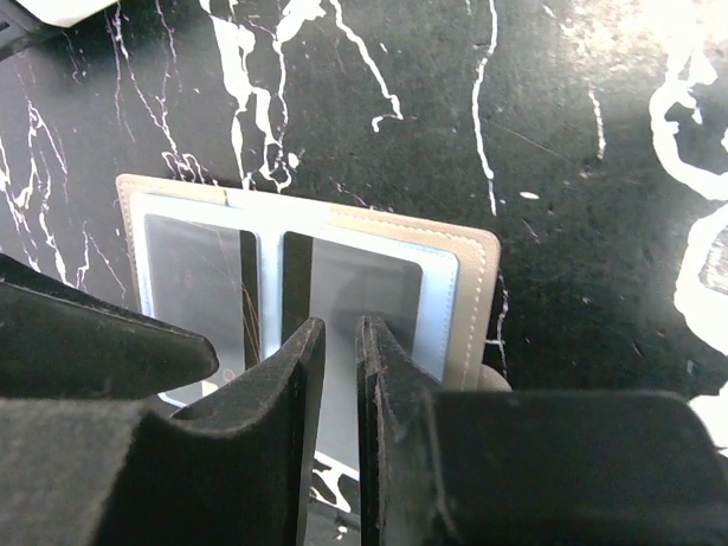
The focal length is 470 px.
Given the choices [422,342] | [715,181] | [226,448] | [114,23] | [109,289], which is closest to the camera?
[226,448]

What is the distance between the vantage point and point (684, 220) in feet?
0.346

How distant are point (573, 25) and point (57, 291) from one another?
166 millimetres

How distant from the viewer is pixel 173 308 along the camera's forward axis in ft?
0.676

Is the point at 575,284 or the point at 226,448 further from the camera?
the point at 575,284

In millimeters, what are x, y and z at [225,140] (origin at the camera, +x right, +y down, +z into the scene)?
(-52, -49, 173)

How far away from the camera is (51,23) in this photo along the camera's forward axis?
0.524 feet

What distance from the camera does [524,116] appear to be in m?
0.117

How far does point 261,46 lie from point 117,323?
0.338 ft

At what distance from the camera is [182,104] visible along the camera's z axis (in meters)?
0.180

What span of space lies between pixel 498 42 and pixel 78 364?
0.162 meters

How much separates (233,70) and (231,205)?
0.048 meters

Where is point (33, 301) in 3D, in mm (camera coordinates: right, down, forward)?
(-103, 9, 144)

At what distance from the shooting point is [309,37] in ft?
0.470

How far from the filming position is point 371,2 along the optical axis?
130 millimetres

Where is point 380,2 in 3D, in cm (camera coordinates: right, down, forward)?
(0.5, -7.5, 12.9)

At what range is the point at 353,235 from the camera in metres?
0.152

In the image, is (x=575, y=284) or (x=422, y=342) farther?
(x=422, y=342)

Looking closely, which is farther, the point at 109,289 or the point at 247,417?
the point at 109,289

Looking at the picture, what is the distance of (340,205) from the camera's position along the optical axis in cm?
15.4

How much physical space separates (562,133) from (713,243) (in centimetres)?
4.2

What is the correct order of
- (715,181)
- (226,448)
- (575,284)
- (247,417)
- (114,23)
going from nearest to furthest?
1. (226,448)
2. (247,417)
3. (715,181)
4. (575,284)
5. (114,23)
